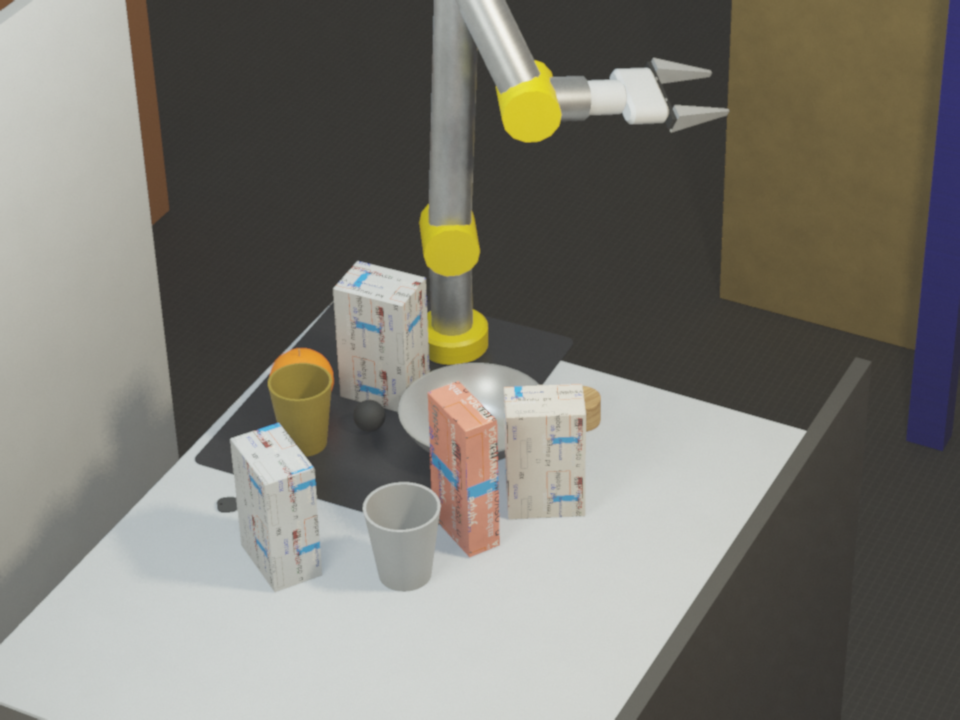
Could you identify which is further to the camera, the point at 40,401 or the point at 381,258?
the point at 381,258

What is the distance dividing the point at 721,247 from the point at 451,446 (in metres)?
2.04

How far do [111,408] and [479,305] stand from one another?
4.243 feet

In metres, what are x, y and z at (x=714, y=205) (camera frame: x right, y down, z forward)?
(0.458, -0.302, 4.960)

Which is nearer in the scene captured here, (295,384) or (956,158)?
(295,384)

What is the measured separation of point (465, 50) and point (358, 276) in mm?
319

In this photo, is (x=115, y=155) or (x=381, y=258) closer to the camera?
(x=115, y=155)

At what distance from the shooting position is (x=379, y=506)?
2905 mm

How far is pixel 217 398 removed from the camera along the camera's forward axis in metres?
4.49

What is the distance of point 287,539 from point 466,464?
0.721 ft

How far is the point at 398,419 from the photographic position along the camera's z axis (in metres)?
3.17

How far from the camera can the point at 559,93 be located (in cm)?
298.5

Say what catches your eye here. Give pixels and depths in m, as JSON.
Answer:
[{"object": "key", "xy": [227, 504], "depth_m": 3.034}]

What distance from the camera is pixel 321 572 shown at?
292.8 centimetres

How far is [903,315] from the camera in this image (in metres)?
4.53

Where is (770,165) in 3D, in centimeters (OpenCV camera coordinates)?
(51.3, -34.3, 448.4)

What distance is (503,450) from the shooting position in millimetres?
3028

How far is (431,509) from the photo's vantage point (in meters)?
2.90
